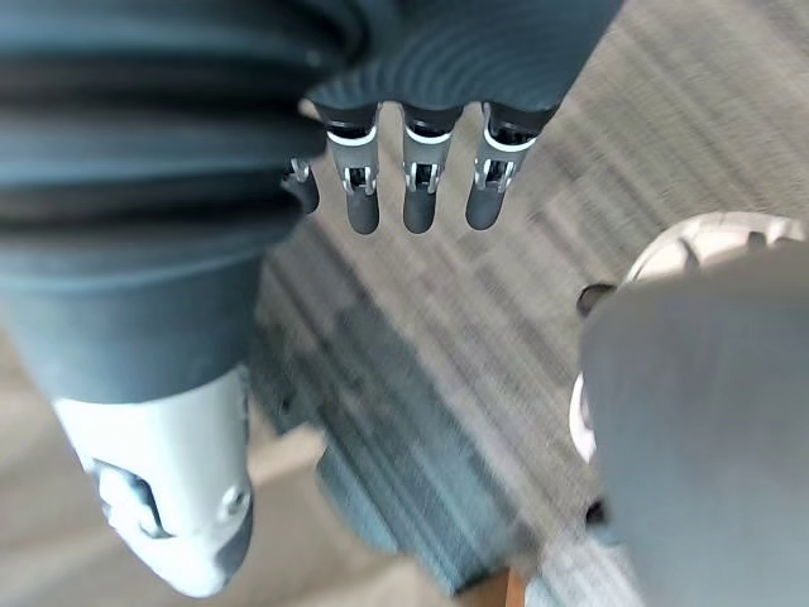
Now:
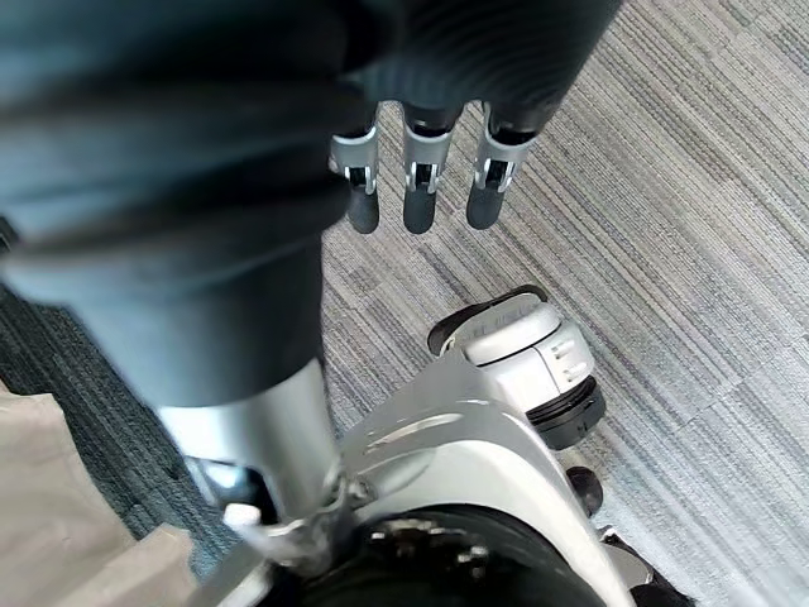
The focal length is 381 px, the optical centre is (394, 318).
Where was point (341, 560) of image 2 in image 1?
moved
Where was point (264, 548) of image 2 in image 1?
moved
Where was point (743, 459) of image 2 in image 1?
out of view
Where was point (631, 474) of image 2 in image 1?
hidden
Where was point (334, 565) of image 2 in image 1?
moved
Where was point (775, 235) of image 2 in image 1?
out of view
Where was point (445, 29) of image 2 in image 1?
on the gripper
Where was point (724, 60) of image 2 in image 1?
out of view
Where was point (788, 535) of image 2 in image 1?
out of view
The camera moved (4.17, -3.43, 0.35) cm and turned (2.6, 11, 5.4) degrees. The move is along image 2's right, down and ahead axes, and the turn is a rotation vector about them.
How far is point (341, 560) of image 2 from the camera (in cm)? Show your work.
Match in image 1: it moved, so can't triangulate
Estimated depth ≈ 9.9 cm
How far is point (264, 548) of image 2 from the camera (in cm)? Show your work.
Match in image 1: it moved, so can't triangulate
Estimated depth ≈ 9.4 cm
